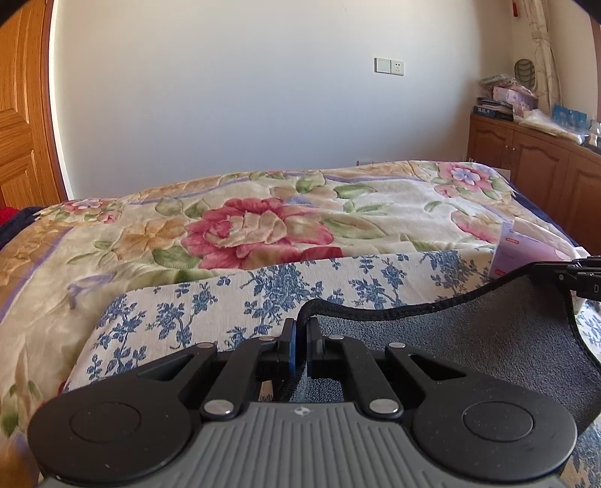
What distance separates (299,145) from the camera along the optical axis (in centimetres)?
140.1

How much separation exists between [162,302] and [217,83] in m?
1.309

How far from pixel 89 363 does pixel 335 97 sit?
1490 mm

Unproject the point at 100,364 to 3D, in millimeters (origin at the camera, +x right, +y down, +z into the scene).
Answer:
(-205, 105, 212)

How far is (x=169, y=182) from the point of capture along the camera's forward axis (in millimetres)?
1396

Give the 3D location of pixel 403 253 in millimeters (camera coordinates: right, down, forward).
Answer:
(136, -9, 365)

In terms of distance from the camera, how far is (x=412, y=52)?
3.810ft

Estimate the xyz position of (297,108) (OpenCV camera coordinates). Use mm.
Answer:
(-33, -781, 1296)

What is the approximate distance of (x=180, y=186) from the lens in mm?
686

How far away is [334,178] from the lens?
681 millimetres

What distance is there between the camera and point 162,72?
106.6 cm

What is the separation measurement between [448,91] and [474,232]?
137.4 centimetres

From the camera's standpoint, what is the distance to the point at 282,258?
40.5cm

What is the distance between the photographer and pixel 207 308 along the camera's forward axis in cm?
29.4

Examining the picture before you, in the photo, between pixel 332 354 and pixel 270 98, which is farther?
pixel 270 98

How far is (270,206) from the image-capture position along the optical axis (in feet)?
1.867

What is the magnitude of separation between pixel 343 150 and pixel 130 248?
1.276 m

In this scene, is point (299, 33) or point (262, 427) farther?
point (299, 33)

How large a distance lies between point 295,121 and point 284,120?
5.7 cm

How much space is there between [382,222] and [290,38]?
47.83 inches

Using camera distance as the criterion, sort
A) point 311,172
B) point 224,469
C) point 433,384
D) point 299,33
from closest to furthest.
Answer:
point 224,469 → point 433,384 → point 311,172 → point 299,33

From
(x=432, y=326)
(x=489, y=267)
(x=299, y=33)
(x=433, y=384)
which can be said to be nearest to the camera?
(x=433, y=384)

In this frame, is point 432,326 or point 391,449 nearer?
point 391,449
